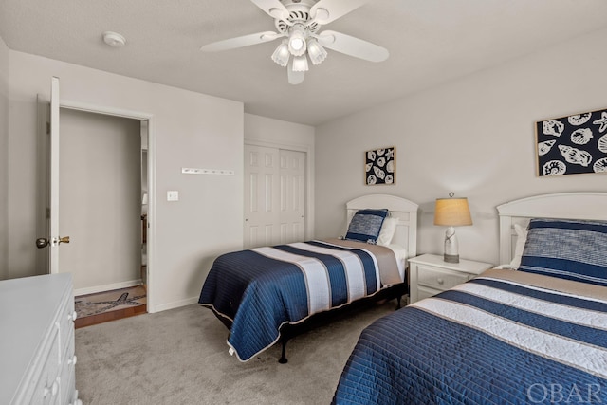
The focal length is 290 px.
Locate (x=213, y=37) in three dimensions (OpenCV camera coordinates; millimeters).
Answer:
(-677, -1246, 2164)

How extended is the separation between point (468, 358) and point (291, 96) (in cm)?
311

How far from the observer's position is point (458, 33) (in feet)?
6.95

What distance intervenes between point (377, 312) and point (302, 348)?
40.9 inches

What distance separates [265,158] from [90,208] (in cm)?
234

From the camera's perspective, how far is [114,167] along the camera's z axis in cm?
378

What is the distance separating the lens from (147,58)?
247cm

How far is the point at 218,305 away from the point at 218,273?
27cm

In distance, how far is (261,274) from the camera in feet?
6.95

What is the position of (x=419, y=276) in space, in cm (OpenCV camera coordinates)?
(113, 72, 279)

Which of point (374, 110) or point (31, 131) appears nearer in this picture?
point (31, 131)

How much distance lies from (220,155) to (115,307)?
2.06 metres

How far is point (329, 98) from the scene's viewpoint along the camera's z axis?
137 inches

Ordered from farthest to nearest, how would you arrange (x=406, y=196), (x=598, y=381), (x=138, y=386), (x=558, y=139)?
(x=406, y=196)
(x=558, y=139)
(x=138, y=386)
(x=598, y=381)

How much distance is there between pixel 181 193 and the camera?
125 inches

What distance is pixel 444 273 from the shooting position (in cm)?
261

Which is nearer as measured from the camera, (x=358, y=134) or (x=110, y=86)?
(x=110, y=86)

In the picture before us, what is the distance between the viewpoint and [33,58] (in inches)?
95.3

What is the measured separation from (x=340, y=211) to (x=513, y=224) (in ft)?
7.22

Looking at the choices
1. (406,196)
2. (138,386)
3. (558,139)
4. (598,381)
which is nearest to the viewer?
(598,381)

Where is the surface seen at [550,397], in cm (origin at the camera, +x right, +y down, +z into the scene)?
(68, 54, 79)

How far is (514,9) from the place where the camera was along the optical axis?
73.1 inches
